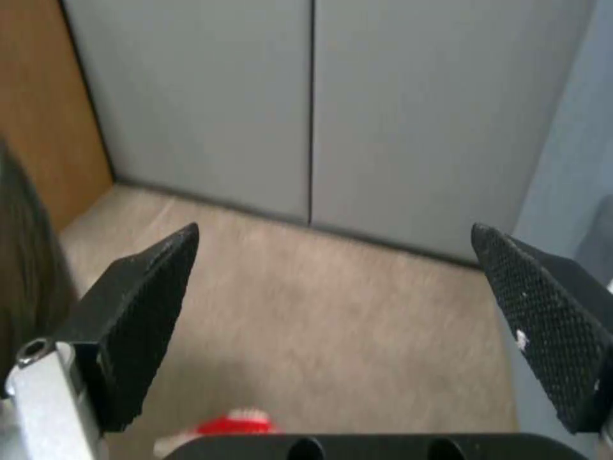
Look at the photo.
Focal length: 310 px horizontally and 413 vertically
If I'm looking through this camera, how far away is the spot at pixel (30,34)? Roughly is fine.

approximately 63 centimeters

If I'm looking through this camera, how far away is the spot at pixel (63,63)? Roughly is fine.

approximately 69 centimeters

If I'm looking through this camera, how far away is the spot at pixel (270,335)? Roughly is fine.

approximately 56 centimeters

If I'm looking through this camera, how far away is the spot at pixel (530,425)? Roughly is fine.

approximately 42 centimeters

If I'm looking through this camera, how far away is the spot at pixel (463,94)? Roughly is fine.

approximately 52 centimeters

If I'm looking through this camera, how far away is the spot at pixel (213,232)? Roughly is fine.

approximately 74 centimeters

